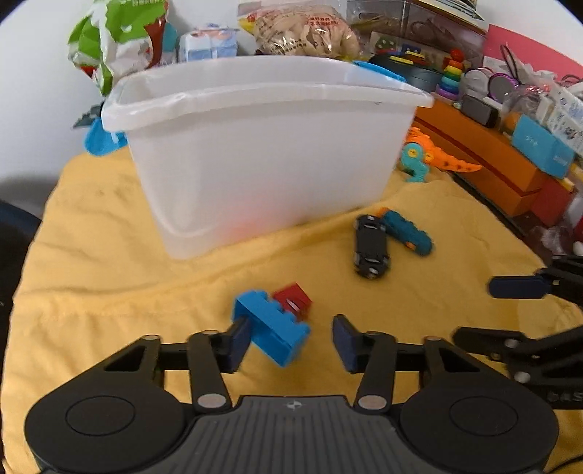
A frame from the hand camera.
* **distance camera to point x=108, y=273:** 0.19 metres
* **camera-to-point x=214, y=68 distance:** 0.23 metres
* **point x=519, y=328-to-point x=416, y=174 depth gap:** 0.14 metres
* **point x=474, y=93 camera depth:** 0.39 metres
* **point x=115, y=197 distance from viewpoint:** 0.26 metres
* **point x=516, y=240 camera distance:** 0.26 metres
